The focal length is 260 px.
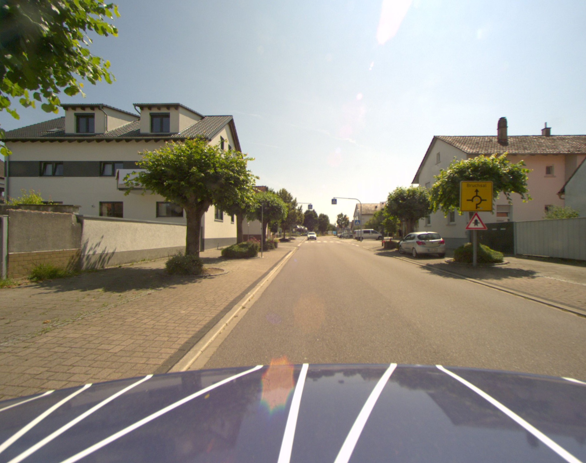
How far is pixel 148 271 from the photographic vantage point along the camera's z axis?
10020 millimetres

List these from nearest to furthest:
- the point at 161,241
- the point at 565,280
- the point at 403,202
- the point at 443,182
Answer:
the point at 565,280, the point at 443,182, the point at 161,241, the point at 403,202

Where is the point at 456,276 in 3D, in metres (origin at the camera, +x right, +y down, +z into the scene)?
(5.88, 1.62, 8.99)

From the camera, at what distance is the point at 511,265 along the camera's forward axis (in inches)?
415

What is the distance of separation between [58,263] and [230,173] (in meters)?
5.65

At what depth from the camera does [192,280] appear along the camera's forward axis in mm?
8449

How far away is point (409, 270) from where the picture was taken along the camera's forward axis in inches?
419

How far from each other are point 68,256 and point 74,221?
3.73ft

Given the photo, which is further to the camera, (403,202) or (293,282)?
(403,202)

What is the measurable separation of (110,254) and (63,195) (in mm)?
13327

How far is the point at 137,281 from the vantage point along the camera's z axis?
27.0 ft

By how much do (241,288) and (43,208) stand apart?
8272mm

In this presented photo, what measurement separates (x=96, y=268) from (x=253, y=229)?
28.7 meters

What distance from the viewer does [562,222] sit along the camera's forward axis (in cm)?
1064

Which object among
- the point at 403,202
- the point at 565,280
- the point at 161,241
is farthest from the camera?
the point at 403,202

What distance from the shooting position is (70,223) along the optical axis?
8462 mm

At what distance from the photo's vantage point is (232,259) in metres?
14.1

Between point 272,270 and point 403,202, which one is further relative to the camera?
point 403,202

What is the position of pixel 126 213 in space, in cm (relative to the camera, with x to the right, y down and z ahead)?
(-1141, -126, 1866)

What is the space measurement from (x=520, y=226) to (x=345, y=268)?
997 centimetres

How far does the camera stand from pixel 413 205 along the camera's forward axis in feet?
58.3

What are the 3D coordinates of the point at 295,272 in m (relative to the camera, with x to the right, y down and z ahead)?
(0.13, 1.69, 10.80)

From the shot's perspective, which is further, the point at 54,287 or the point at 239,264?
the point at 239,264
